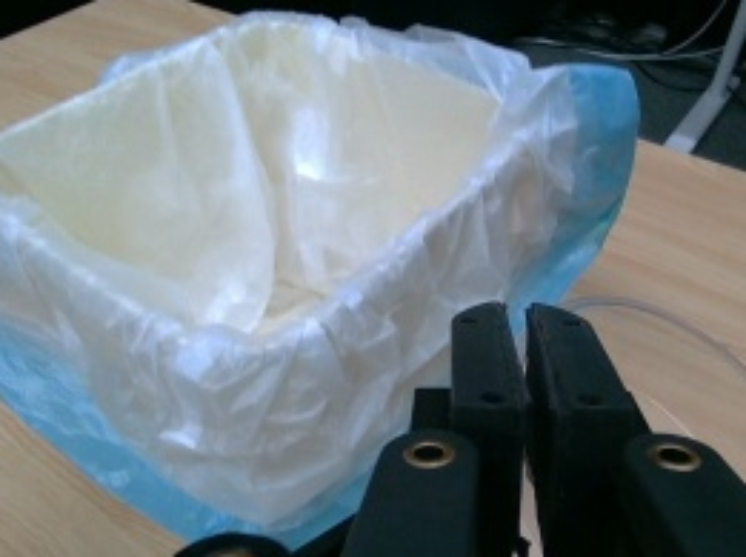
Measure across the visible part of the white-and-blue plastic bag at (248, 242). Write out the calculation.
Physical span ~ 21.0 cm
Edges: (55, 442), (451, 34)
Span in the image = sqrt((451 - 55)**2 + (442 - 34)**2) = 569 px
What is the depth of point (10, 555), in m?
0.265
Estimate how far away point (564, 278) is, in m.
0.257
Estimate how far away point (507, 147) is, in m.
0.214
